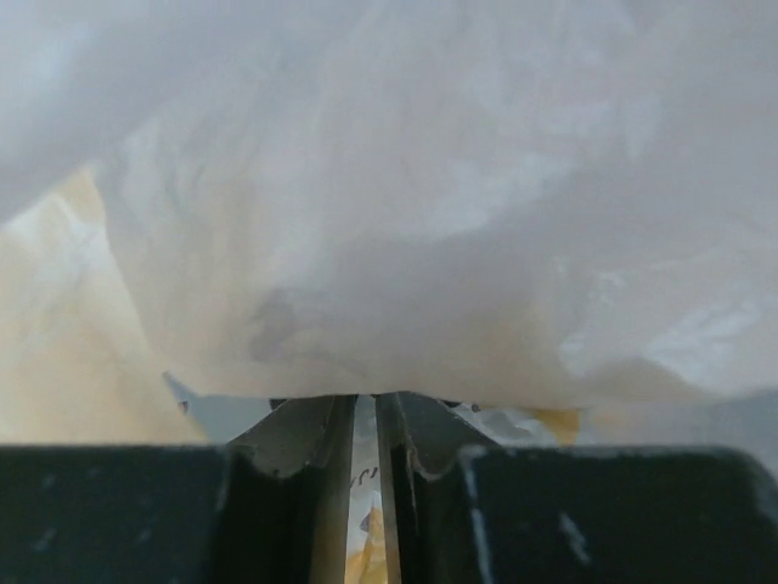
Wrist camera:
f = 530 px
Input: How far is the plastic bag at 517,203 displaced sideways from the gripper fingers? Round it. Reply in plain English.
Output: The side-to-side move that centers the gripper on the plastic bag at 517,203 is 0.05 meters to the right.
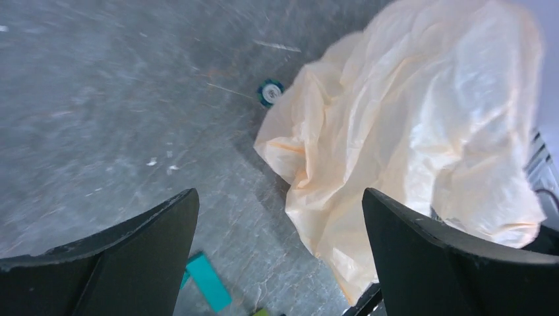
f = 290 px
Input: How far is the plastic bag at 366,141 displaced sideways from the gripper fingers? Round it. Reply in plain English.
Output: The side-to-side move that centers the gripper on the plastic bag at 366,141 is 0.08 meters to the right.
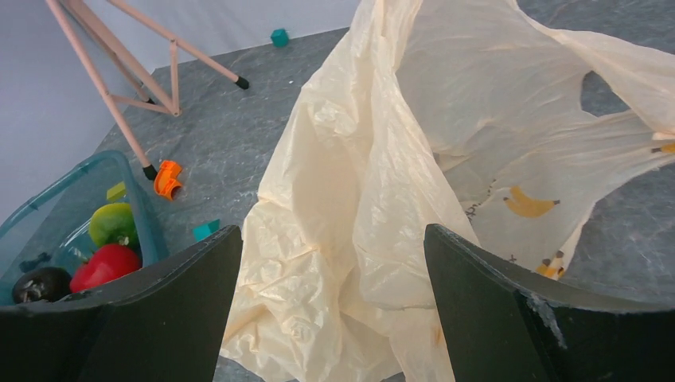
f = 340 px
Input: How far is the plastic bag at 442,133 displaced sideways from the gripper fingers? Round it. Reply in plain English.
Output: The side-to-side move that centers the gripper on the plastic bag at 442,133 is 0.11 meters to the right.
